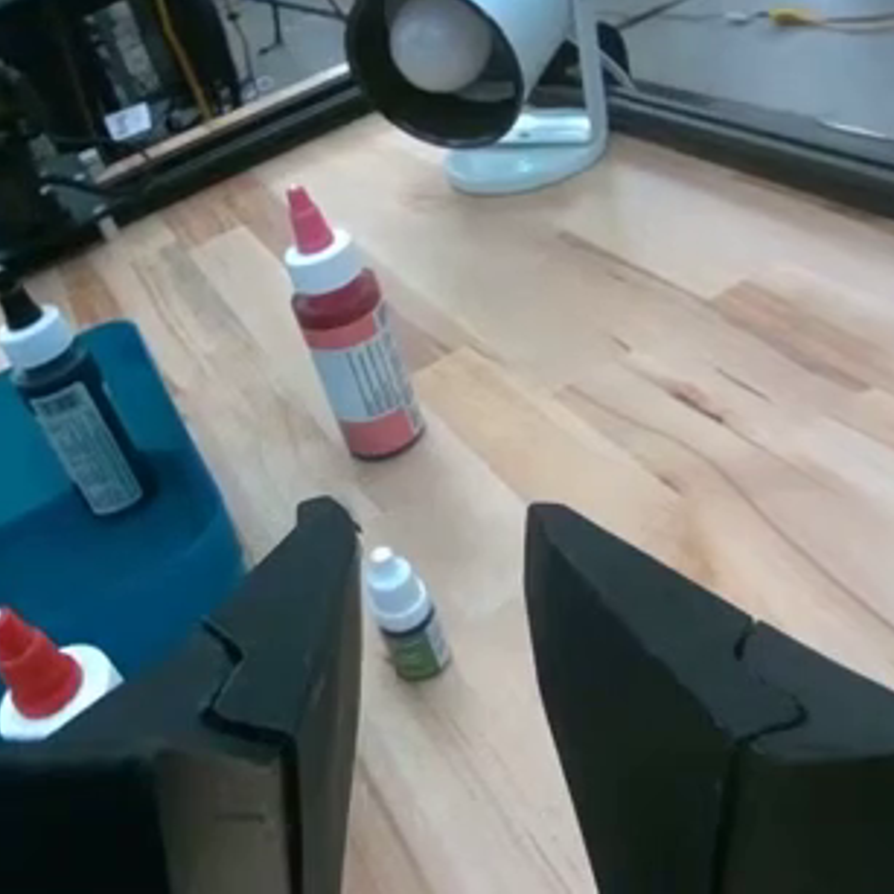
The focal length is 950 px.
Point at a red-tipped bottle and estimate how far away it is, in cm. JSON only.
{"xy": [53, 677], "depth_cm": 20.3}
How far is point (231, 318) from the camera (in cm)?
55.2
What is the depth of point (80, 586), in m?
0.395
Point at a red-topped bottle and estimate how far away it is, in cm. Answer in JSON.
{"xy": [339, 307], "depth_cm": 36.1}
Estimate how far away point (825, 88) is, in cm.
264.6
